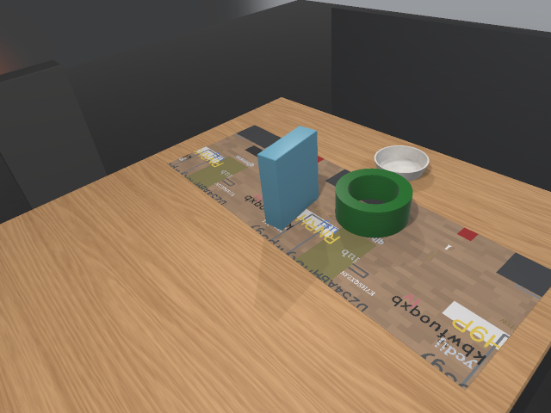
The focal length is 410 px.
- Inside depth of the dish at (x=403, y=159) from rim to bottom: 2.0 cm
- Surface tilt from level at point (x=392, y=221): 90°
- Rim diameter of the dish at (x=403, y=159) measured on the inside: 8.7 cm
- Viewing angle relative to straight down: 52°
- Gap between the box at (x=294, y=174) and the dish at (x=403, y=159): 12.1 cm
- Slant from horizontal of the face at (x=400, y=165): 0°
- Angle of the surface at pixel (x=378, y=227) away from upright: 0°
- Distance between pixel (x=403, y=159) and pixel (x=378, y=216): 22.6 cm
